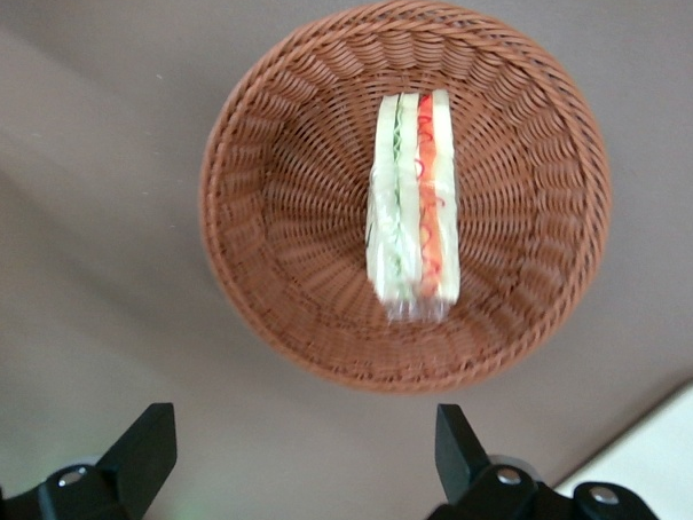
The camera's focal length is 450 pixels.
Input: How far back from the lens is pixel (x=431, y=408)? A rough figure will do.
Output: roughly 0.45 m
Input: distance from camera to pixel (x=559, y=511)? A rough figure will do.
Output: roughly 0.10 m
Input: Depth to pixel (x=258, y=456), please. A rough figure will do.
Output: roughly 0.50 m
Input: Compute the depth of pixel (x=340, y=231) in camera coordinates. A rough figure will do.
Output: roughly 0.37 m
Input: Which one is farther, camera-wise: pixel (x=480, y=6) or pixel (x=509, y=423)?
Output: pixel (x=509, y=423)
Input: does pixel (x=647, y=45) sit further than 0.16 m away from the lens
Yes or no?
Output: yes
Input: Determine the distance from pixel (x=559, y=511) to pixel (x=480, y=6). A rough figure will do.
Output: roughly 0.32 m
